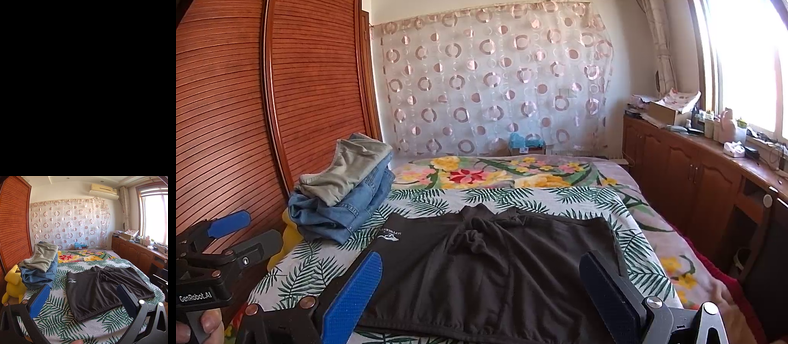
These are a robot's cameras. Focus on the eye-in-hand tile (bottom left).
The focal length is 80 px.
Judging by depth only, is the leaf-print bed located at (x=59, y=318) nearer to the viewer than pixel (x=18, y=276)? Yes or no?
Yes.

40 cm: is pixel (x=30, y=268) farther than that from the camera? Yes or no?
No.

